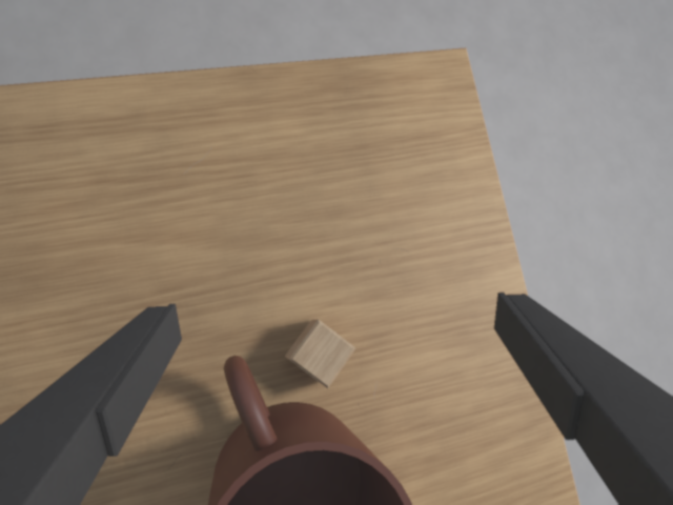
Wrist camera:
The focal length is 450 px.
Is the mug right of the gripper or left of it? left
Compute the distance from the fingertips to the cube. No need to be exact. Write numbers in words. twelve centimetres
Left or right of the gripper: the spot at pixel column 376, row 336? right
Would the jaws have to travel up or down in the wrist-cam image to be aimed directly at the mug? down
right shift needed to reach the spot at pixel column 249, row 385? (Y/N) N
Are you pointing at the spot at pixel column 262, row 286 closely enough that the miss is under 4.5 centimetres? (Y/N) N
